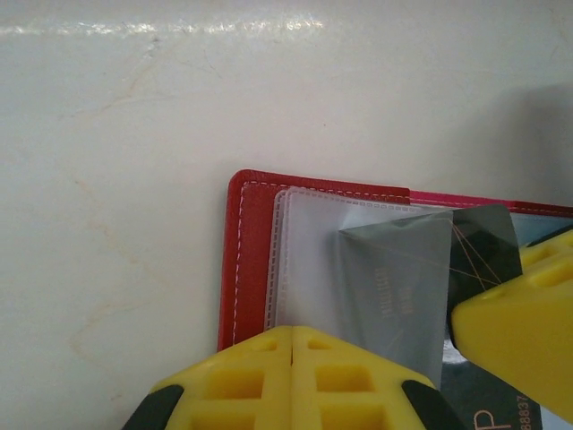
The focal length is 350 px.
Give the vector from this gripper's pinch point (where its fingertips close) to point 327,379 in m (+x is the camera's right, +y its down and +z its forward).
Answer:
(0.007, -0.001, -0.021)

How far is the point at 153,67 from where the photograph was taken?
0.308 ft

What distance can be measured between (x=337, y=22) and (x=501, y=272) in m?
0.089

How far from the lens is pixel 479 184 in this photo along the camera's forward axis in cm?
12.4

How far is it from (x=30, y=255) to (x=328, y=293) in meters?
0.076

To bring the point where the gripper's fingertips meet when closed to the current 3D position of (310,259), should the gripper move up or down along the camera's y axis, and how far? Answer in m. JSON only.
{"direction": "up", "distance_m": 0.023}

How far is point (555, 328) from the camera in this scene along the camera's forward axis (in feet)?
0.253

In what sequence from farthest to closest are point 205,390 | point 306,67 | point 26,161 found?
point 306,67 → point 26,161 → point 205,390

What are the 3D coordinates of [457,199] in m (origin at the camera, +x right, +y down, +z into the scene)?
(0.058, -0.005, 0.119)

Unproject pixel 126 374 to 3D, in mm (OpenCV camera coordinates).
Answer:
(-41, 41, 90)

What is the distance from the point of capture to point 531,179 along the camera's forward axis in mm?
131

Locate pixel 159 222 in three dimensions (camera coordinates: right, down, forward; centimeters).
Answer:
(-3.4, 0.2, 9.3)

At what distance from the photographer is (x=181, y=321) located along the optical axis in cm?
9.4

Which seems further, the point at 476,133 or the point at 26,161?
the point at 476,133

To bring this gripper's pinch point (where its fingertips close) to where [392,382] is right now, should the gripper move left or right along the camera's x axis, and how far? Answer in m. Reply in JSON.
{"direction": "right", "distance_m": 0.018}

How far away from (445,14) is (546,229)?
0.087 metres

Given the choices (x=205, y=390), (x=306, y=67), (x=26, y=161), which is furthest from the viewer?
(x=306, y=67)

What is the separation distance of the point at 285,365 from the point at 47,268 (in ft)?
0.205

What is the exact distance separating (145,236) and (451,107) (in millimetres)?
108

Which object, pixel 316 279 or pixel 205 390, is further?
pixel 316 279

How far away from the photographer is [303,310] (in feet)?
0.317

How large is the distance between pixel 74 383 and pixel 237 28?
0.104 metres

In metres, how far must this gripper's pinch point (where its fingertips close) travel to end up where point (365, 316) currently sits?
0.023

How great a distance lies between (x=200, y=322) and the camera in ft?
0.313

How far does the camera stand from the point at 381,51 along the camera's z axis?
11.4cm

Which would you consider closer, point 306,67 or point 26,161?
point 26,161

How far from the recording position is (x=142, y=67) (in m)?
0.093
